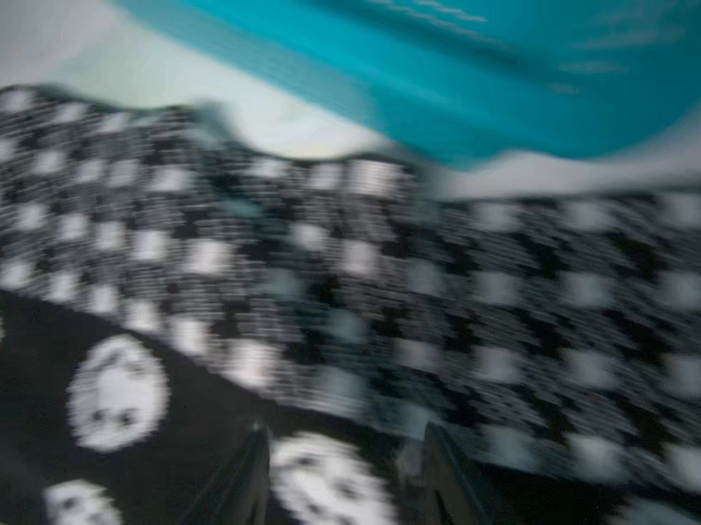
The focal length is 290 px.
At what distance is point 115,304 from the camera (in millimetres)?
172

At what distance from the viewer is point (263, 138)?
7.16 inches

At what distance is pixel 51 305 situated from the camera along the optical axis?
0.589ft

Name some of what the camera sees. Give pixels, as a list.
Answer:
- scarf (186, 272)

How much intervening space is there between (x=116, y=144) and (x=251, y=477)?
0.220 m

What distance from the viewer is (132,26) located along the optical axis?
0.722 ft

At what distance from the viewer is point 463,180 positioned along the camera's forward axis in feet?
0.538

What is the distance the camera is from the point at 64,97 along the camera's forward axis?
21.6 cm

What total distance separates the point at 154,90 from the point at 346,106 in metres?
0.152

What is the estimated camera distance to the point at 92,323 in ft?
0.570

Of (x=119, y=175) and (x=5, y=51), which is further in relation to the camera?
(x=5, y=51)

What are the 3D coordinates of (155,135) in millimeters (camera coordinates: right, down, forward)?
(-131, -79, 191)

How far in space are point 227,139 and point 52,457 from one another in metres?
0.216

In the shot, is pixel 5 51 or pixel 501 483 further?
pixel 5 51

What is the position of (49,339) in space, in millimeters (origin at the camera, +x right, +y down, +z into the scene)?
(-194, 46, 177)

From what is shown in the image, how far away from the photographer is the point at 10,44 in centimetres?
24.0

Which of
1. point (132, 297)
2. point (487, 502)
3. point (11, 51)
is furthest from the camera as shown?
point (11, 51)

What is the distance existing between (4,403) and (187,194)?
17.6 cm
